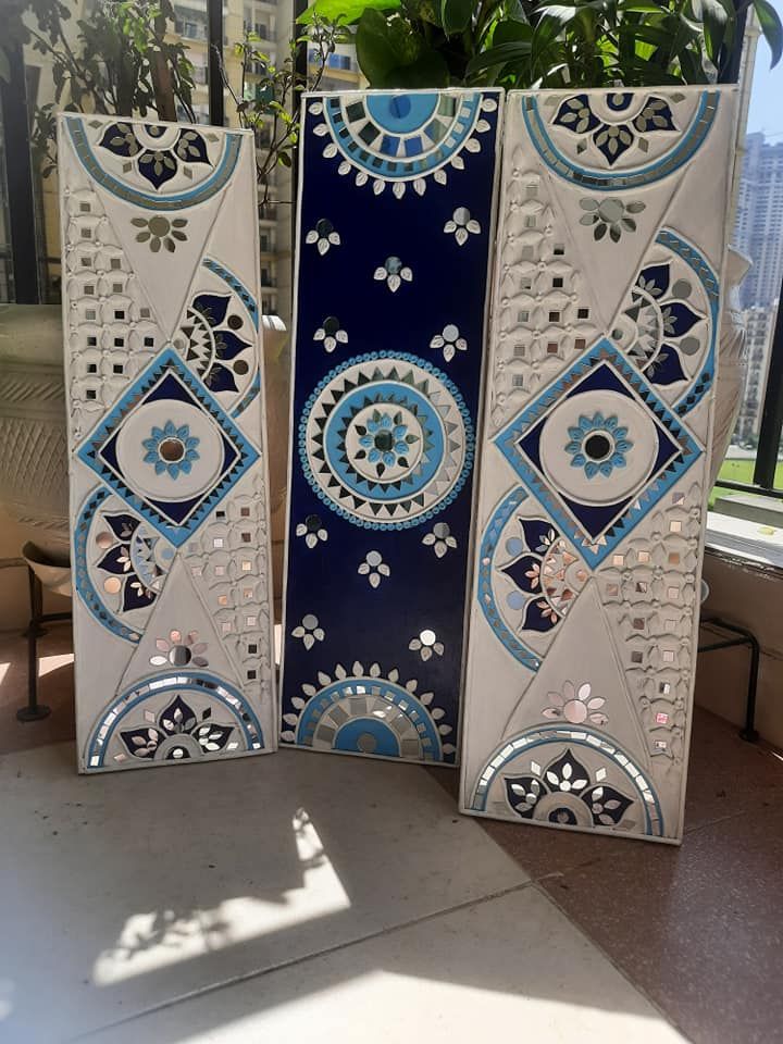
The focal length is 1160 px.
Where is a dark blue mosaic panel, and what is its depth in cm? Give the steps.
Pixel: (385, 417)
Edge pixels: (369, 754), (401, 96)
Span in the image = sqrt((401 - 369)**2 + (754 - 96)**2) = 659 px
Physical span ~ 91.0 cm
Depth = focal length * physical span / span in the image = 1160 * 91.0 / 659 = 160.2 cm
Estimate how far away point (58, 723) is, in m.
1.77
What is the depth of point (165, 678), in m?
1.63
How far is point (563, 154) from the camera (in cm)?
142.1
